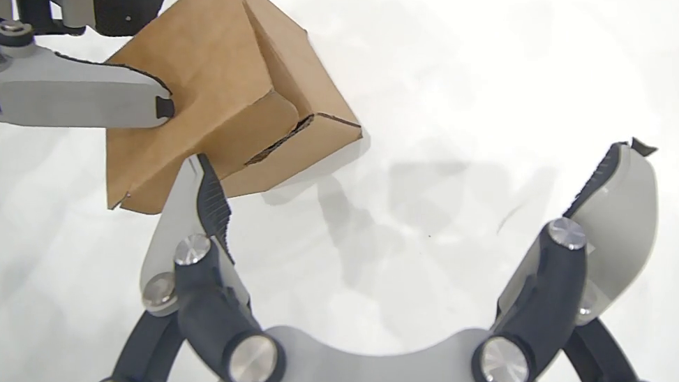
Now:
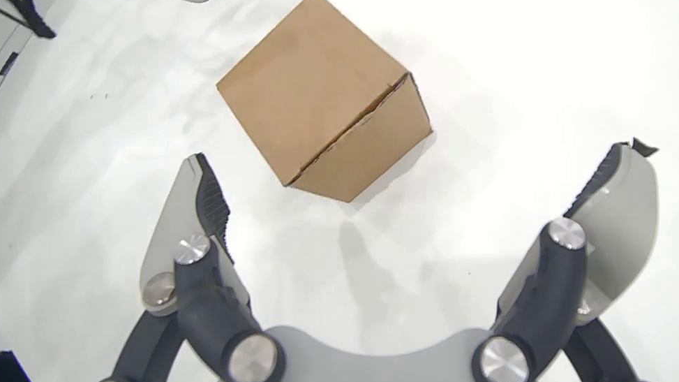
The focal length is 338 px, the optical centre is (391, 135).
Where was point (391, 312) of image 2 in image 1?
[364, 290]
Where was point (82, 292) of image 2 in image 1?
[49, 347]
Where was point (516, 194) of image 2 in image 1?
[462, 150]
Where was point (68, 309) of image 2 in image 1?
[42, 365]
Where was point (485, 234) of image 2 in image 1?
[439, 196]
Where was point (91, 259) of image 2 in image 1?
[45, 313]
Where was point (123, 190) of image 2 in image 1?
[50, 235]
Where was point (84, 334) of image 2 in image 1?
out of view
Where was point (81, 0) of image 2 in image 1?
out of view
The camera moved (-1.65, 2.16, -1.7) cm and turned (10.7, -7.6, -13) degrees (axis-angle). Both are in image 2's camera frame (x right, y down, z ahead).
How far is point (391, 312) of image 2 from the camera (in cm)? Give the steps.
In image 1: (364, 290)
Lens distortion: small
Without the rotation = (364, 290) rotated by (-10.7, 7.6, 13) degrees = (363, 366)
Disparity in y = 366 − 312 = 54 px
Pixels from centre = 366 − 135 = 231 px
Depth = (focal length × move down − pixels from centre × move ahead) ÷ disparity = (338 × 2.16 − 231 × (-1.7)) ÷ 54 = (730.08 − (-392.7)) ÷ 54 = 1122.78 ÷ 54 = 20.8 cm
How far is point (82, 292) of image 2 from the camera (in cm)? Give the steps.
In image 1: (49, 347)
Lens distortion: too large to triangulate
Depth by eye ≈ 27.5 cm
